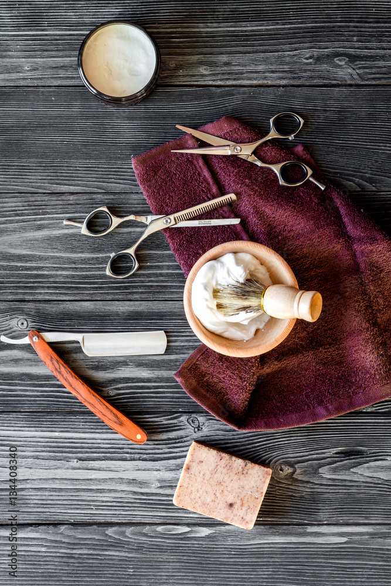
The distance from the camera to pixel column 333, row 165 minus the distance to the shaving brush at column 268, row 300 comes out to 100mm.
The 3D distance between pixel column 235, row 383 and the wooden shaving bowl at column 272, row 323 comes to 81mm.
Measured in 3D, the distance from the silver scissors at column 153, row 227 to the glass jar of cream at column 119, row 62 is 163mm.
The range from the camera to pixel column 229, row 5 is 698mm.
